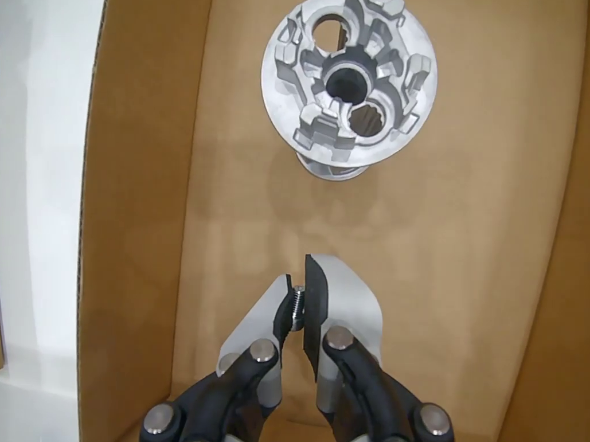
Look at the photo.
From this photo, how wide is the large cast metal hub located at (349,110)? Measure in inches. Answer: 2.4 inches wide.
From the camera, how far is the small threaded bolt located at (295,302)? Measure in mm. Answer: Roughly 118 millimetres.
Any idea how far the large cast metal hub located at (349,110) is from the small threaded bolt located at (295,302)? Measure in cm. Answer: I'd say 7.7 centimetres.
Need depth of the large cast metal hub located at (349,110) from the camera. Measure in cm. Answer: 9.3 centimetres.
